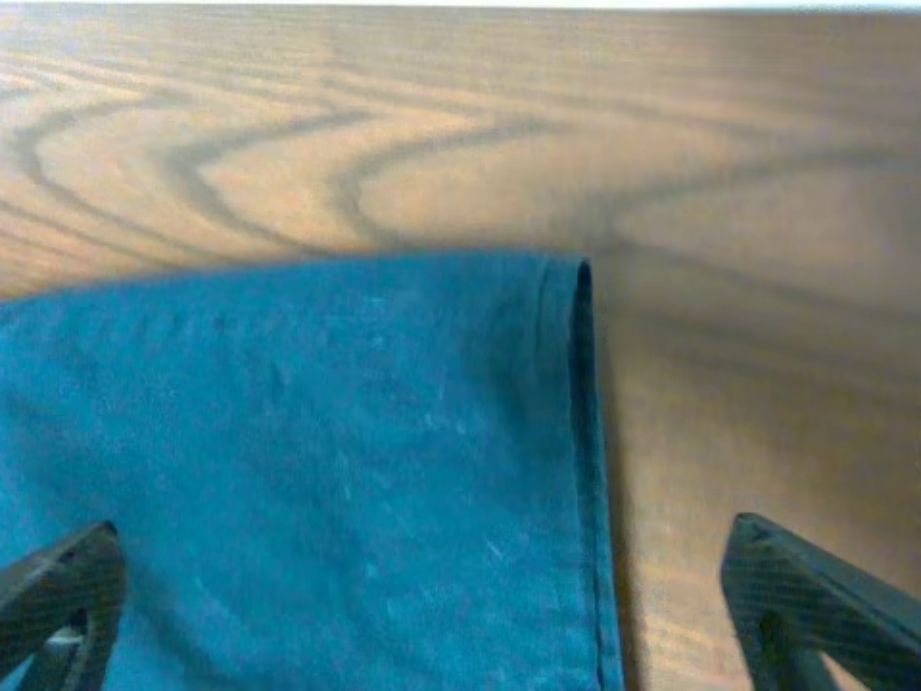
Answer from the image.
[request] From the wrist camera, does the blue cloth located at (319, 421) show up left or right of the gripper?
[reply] Left, as far as I can tell.
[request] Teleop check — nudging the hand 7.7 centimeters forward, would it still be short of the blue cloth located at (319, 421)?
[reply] Yes.
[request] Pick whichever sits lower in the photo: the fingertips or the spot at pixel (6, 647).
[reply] In the photo, the spot at pixel (6, 647) appears lower than the fingertips.
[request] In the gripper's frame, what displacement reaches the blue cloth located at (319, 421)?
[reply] Shift 4.0 centimeters left, 5.9 centimeters down and 13.9 centimeters forward.
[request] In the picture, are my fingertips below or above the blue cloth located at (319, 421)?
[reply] The fingertips appear below the blue cloth located at (319, 421) in the picture.
